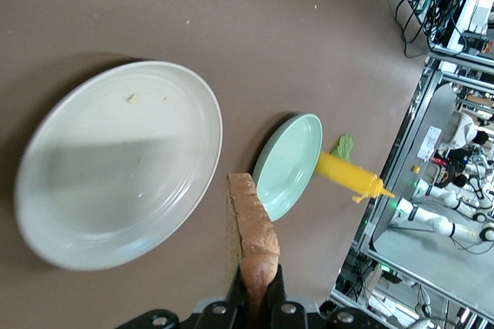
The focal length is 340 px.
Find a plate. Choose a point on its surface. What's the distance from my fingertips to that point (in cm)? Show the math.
Where the fingertips would meet: pixel (260, 282), depth ~ 16.4 cm
Plate: pixel (120, 161), depth ~ 29.3 cm
Ahead = object depth - fingertip depth = 29.3 - 16.4 = 12.9 cm
Right of the fingertips ~ -13.0 cm
Down from the fingertips ~ -5.8 cm
Distance = sqrt(ahead**2 + right**2 + down**2) = sqrt(12.9**2 + (-13.0)**2 + (-5.8)**2) = 19.2 cm
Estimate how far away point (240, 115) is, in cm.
43.0
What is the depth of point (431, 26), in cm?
109.1
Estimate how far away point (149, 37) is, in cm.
28.1
